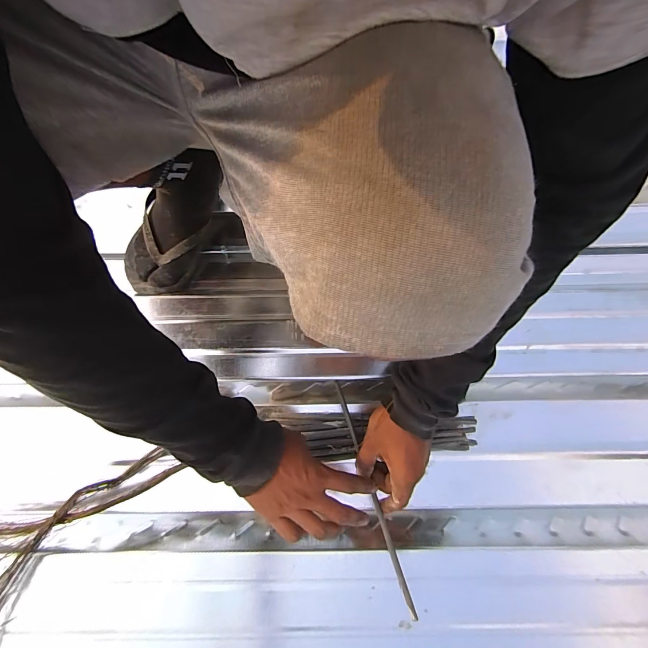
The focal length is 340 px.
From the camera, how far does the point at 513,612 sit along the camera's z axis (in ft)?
1.352

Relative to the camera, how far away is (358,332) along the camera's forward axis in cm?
15.9

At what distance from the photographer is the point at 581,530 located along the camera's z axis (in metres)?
0.441

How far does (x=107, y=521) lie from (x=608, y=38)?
673 mm

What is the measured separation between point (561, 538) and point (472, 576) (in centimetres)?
12.5

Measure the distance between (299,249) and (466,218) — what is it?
80 millimetres

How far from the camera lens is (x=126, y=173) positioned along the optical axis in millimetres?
301

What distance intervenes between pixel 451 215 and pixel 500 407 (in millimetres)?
443

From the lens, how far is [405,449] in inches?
15.07

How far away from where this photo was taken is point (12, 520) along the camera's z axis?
0.443 m

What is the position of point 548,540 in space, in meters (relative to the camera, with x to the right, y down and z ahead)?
(0.286, 0.276, 0.437)

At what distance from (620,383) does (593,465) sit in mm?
125

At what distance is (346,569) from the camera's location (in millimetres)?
425

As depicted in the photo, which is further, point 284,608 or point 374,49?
point 284,608

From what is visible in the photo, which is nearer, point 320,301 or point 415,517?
point 320,301

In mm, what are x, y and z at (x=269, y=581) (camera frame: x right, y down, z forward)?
(-66, 315, 420)

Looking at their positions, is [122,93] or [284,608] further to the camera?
[284,608]

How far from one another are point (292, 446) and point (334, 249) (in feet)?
0.947

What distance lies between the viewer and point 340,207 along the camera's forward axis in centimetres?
15.0

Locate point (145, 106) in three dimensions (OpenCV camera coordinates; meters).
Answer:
(-0.149, -0.182, 0.287)

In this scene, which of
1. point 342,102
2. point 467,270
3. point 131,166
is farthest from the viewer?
point 131,166

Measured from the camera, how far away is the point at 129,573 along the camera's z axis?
1.389 ft

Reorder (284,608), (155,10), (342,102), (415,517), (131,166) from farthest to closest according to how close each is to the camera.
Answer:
(415,517), (284,608), (131,166), (155,10), (342,102)
